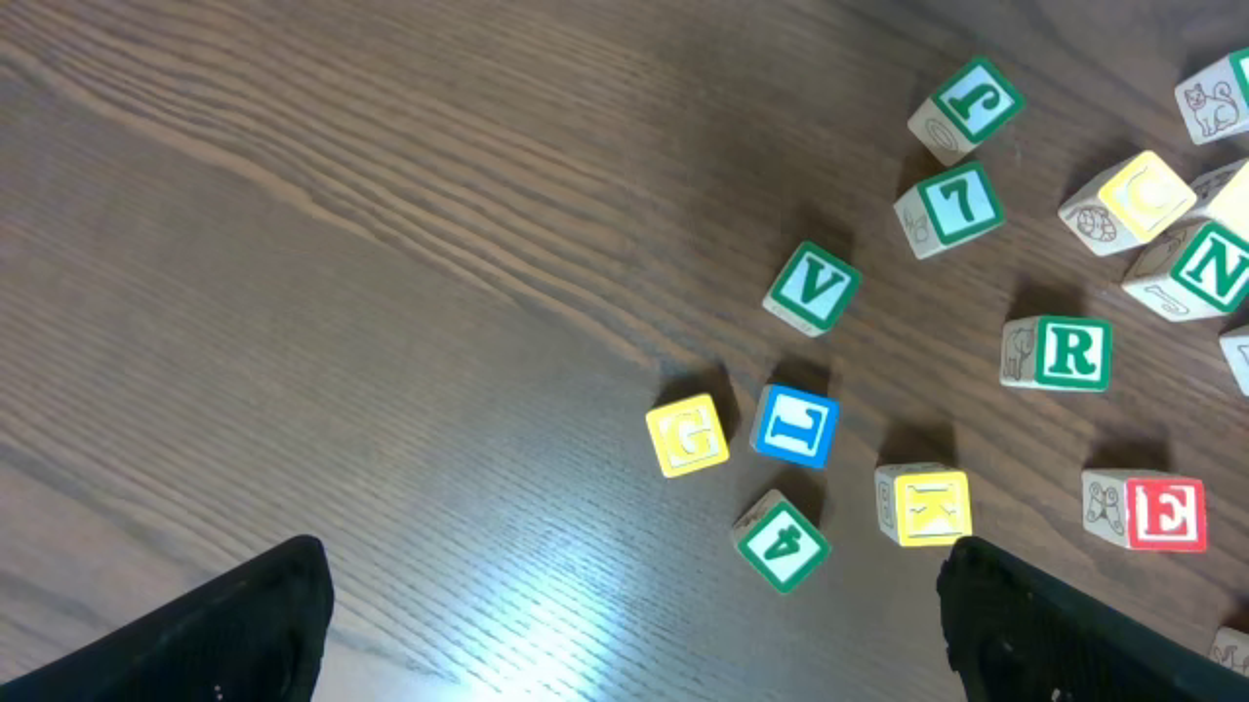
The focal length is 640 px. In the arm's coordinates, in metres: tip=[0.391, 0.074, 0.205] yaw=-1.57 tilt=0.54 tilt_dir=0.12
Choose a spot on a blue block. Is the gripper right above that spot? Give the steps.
Blue block: pixel (795, 422)
Going straight down, the gripper lands at: (655, 461)
Gap right in the picture ≈ 0.060 m
Gap up in the picture ≈ 0.019 m
Picture right, in the arm's axes = (cos(yaw), sin(yaw)) = (cos(-1.57), sin(-1.57)) = (0.001, -1.000)
Picture up, in the arm's axes = (-sin(yaw), cos(yaw)) = (1.000, 0.001)
Move = gap right × picture right + gap up × picture up = 0.060 × (0.001, -1.000) + 0.019 × (1.000, 0.001) = (0.019, -0.060) m
New position = tip + move = (0.391, 0.074) + (0.019, -0.060) = (0.410, 0.014) m
Distance to move = √(0.019² + (-0.060)²) = 0.063 m
Lined up (within 0.02 m)? 0.063 ≥ 0.02, so no
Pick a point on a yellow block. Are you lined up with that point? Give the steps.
Yellow block: pixel (684, 422)
Going straight down, the gripper lands at: (655, 461)
Gap right in the picture ≈ 0.013 m
Gap up in the picture ≈ 0.018 m
Picture right, in the arm's axes = (cos(yaw), sin(yaw)) = (cos(-1.57), sin(-1.57)) = (0.001, -1.000)
Picture up, in the arm's axes = (-sin(yaw), cos(yaw)) = (1.000, 0.001)
Move = gap right × picture right + gap up × picture up = 0.013 × (0.001, -1.000) + 0.018 × (1.000, 0.001) = (0.018, -0.013) m
New position = tip + move = (0.391, 0.074) + (0.018, -0.013) = (0.409, 0.061) m
Distance to move = √(0.018² + (-0.013)²) = 0.022 m
Lined up (within 0.02 m)? 0.022 ≥ 0.02, so no
